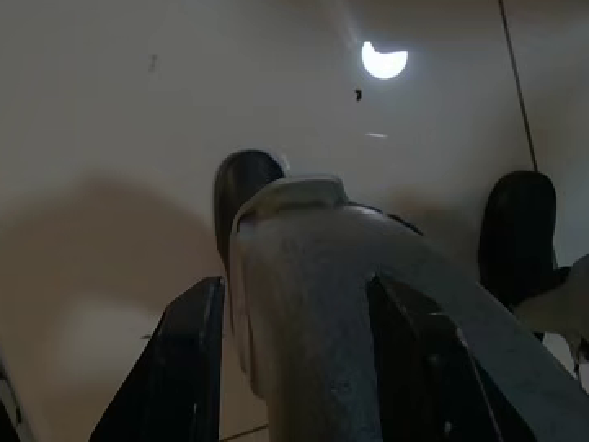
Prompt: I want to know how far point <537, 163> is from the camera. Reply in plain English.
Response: The estimated depth of point <537, 163> from the camera is 66.1 cm.

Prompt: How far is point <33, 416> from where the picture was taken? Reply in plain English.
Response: The distance from the camera to point <33, 416> is 61.0 cm.

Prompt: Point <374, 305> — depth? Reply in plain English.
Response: In camera coordinates, point <374, 305> has a depth of 11.0 cm.

